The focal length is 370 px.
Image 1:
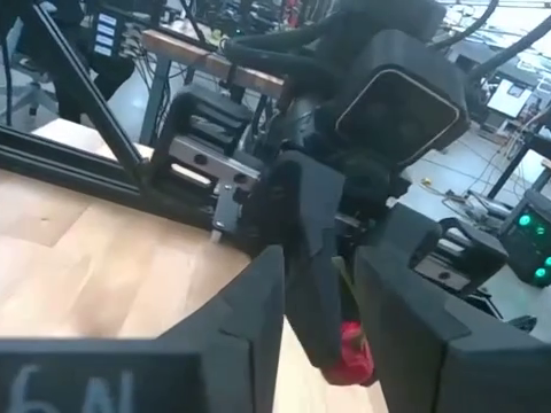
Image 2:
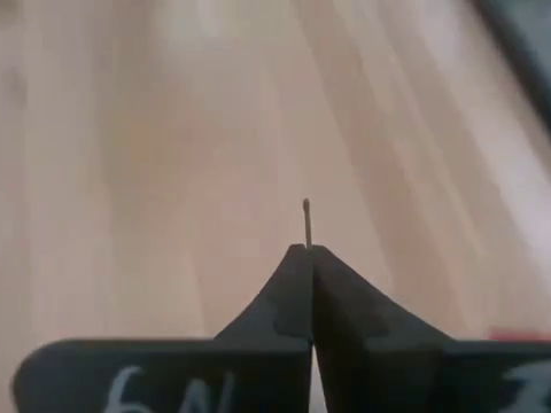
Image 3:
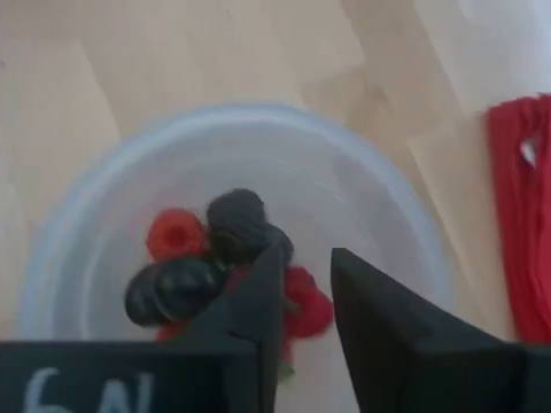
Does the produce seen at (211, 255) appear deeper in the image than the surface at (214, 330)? yes
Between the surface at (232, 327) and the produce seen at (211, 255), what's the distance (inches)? approx. 3.6 in
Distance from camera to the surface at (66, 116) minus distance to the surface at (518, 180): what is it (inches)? approx. -1.6 in
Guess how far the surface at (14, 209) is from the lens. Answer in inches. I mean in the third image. approx. 6.2 in
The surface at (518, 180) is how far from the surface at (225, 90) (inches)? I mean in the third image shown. approx. 6.7 in
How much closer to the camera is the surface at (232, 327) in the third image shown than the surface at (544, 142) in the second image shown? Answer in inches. 13.0 in
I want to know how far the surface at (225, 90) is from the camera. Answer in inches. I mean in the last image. approx. 7.5 in
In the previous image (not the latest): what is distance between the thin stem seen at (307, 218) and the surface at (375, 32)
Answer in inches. approx. 9.6 in
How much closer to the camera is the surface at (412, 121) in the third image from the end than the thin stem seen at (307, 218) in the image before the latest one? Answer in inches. 4.4 in
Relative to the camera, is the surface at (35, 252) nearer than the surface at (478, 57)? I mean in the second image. yes
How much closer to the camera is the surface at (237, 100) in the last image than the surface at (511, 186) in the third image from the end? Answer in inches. 152.9 in
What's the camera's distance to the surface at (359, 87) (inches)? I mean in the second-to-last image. approx. 14.1 in
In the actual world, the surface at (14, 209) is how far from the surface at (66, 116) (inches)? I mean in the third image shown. approx. 1.8 in
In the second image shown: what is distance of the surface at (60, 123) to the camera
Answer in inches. approx. 10.7 in
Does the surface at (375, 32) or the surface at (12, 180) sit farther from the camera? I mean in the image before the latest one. the surface at (375, 32)
